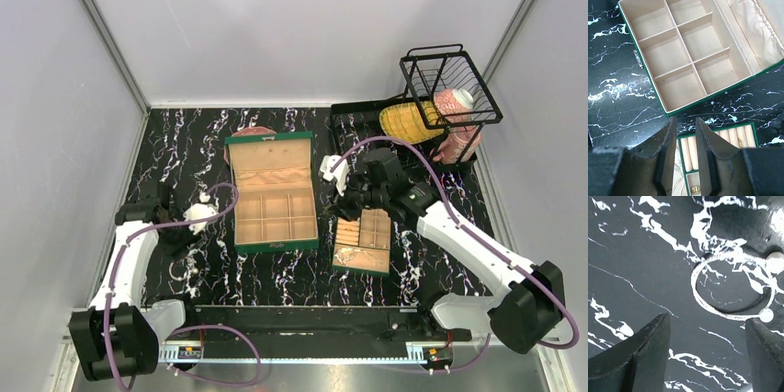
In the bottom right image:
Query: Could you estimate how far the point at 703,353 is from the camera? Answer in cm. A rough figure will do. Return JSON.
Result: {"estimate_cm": 28}
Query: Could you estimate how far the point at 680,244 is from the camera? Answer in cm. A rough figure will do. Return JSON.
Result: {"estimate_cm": 21}
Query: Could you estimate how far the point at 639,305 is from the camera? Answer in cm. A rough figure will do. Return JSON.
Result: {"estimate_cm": 25}
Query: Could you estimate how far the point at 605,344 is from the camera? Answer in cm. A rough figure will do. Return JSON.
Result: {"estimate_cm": 29}
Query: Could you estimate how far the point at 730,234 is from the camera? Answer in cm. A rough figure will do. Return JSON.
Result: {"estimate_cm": 19}
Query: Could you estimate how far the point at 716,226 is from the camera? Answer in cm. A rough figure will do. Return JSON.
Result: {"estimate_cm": 19}
